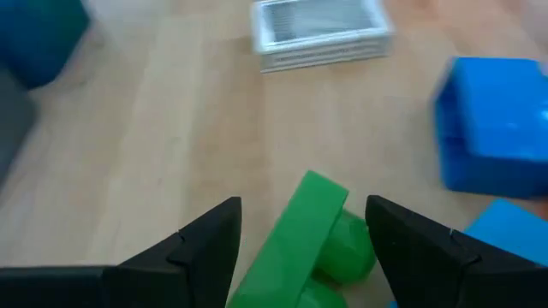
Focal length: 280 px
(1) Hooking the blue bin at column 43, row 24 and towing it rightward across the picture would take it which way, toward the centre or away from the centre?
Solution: toward the centre
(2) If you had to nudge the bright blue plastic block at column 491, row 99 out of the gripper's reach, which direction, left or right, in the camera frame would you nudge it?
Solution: right
